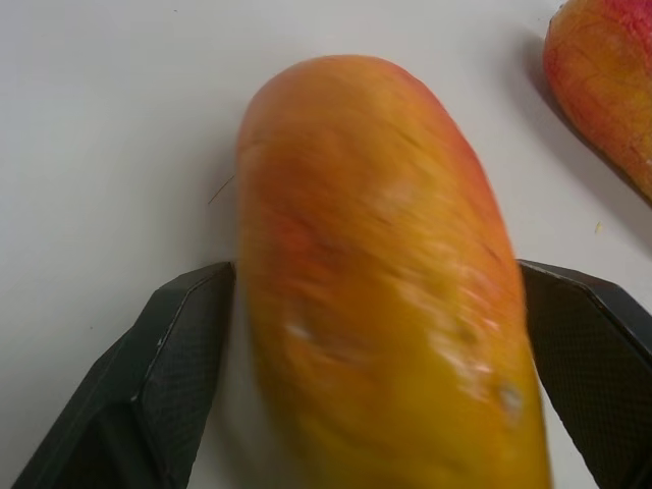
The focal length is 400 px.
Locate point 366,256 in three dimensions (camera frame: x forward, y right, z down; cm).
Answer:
(6.0, 0.6, 0.2)

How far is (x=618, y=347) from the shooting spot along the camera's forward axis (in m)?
0.064

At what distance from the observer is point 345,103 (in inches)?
2.81

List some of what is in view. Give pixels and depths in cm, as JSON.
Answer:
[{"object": "fruit", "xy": [377, 305], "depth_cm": 5.8}]

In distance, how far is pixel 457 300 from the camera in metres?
0.061

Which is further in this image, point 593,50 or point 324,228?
point 593,50

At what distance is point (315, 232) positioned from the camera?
6.3cm

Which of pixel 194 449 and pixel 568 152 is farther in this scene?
pixel 568 152

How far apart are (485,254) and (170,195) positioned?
0.076m

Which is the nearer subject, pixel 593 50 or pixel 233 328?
pixel 233 328

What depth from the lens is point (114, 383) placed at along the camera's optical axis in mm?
57

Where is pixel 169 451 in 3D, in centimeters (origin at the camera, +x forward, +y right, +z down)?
(6.3, -2.5, 3.3)

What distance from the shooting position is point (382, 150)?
0.066 m

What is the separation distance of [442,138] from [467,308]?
3.0cm

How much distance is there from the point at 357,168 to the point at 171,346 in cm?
4.1

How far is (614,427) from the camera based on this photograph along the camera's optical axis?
64 millimetres

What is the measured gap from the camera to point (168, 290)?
7.2 cm
